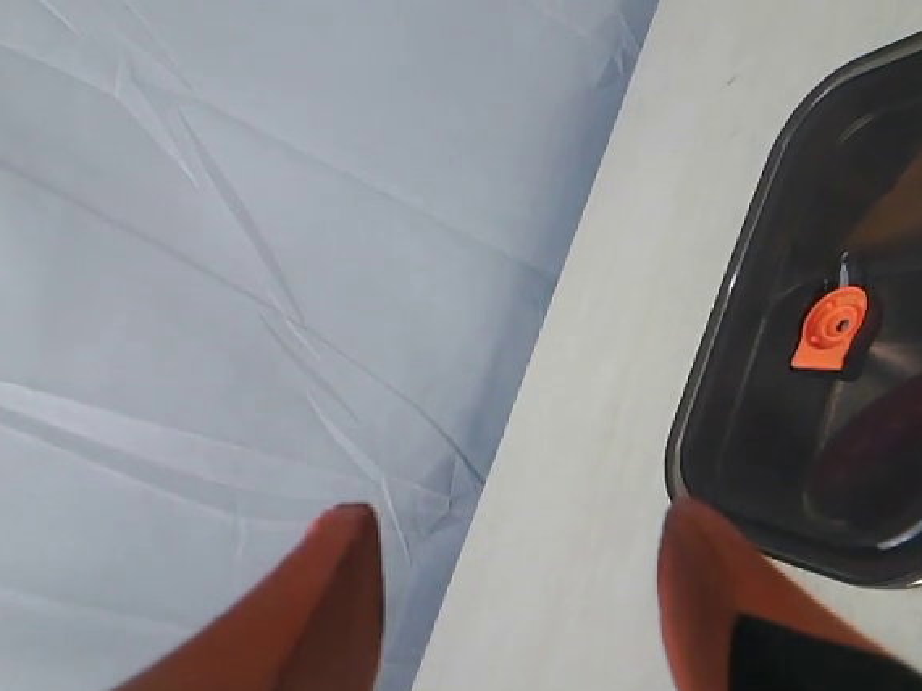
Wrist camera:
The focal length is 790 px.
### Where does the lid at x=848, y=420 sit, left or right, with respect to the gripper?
Right

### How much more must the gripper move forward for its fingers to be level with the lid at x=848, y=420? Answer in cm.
22.0 cm

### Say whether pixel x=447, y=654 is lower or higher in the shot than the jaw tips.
Lower

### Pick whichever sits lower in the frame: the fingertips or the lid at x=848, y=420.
The fingertips

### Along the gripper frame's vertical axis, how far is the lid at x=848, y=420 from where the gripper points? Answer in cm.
8.1 cm down

